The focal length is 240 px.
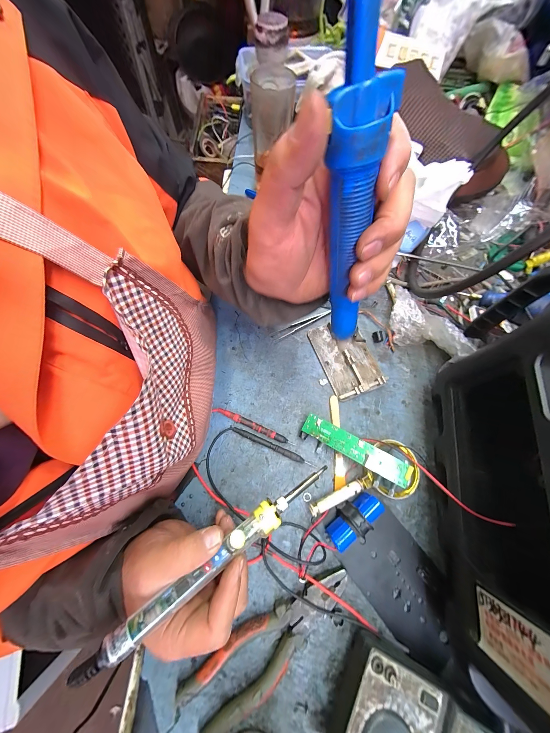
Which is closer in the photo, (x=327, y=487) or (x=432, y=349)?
(x=327, y=487)

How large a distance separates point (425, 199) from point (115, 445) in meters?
0.464

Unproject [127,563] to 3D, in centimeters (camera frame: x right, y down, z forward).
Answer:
(-12.1, 16.3, 19.4)

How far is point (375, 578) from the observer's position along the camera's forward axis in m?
0.267

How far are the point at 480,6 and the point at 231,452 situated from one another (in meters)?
0.982

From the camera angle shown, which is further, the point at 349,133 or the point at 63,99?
the point at 63,99

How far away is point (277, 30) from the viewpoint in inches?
16.11

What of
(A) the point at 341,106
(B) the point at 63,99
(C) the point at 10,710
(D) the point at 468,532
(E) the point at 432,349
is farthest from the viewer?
(C) the point at 10,710

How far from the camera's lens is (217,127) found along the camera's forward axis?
693 mm

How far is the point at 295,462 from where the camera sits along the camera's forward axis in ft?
1.014

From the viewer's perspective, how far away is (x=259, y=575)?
26.8cm

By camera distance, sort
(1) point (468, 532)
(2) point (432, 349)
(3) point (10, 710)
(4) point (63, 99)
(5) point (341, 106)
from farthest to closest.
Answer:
(3) point (10, 710), (2) point (432, 349), (1) point (468, 532), (4) point (63, 99), (5) point (341, 106)

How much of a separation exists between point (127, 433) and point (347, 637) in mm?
316

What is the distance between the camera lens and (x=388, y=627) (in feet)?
0.841

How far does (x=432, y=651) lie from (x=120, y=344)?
43.6cm

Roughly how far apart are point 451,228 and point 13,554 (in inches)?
25.75

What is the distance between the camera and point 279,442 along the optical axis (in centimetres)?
31.4

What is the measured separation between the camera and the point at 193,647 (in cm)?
17.1

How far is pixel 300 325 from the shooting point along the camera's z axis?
0.367 meters

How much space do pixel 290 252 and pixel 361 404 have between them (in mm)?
248

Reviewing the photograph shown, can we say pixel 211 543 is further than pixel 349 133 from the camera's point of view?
Yes

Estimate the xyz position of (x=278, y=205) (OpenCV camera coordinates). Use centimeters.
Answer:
(0.2, -9.2, 13.5)

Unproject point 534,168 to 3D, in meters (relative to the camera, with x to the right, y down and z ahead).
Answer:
(0.475, -0.362, 0.431)
